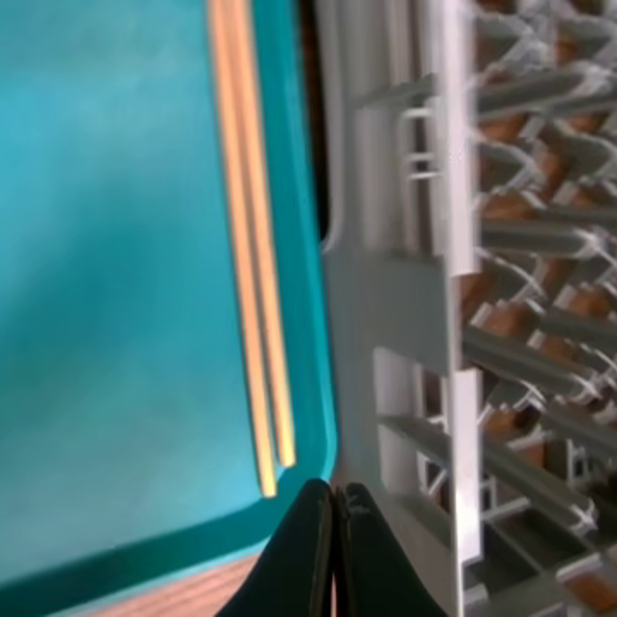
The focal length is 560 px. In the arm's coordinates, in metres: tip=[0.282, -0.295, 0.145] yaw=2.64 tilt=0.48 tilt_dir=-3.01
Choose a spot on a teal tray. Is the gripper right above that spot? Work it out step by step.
Teal tray: pixel (12, 281)
Where the gripper would land: (192, 329)
Error right in the picture ≈ -0.066 m
Error up in the picture ≈ 0.022 m
Picture right, in the arm's axes = (cos(yaw), sin(yaw)) = (cos(2.64), sin(2.64)) = (-0.877, 0.481)
Picture up, in the arm's axes = (-sin(yaw), cos(yaw)) = (-0.481, -0.877)
Move = error right * picture right + error up * picture up = -0.066 * (-0.877, 0.481) + 0.022 * (-0.481, -0.877) = (0.047, -0.051) m
Goal = tip + move = (0.282, -0.295) + (0.047, -0.051) = (0.329, -0.346) m
Distance to move = sqrt(0.047^2 + (-0.051)^2) = 0.069 m
Lined up (within 0.02 m)? 0.069 >= 0.02, so no
